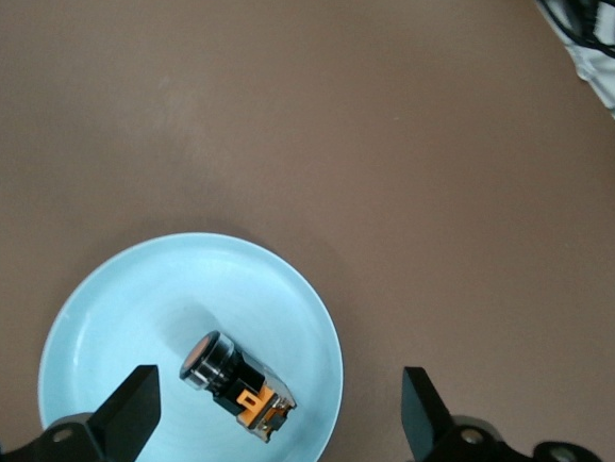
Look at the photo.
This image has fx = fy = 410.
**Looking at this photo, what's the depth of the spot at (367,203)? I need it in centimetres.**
The spot at (367,203) sits about 29.7 cm away.

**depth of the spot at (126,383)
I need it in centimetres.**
It's 13.2 cm away.

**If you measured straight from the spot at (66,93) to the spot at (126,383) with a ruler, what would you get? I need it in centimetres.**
22.7 cm

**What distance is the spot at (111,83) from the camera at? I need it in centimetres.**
Somewhere near 28.0 cm.

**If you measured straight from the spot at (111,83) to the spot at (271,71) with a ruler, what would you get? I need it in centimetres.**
Somewhere around 11.0 cm.

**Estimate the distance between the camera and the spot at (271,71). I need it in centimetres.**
The camera is 29.4 cm from the spot at (271,71).

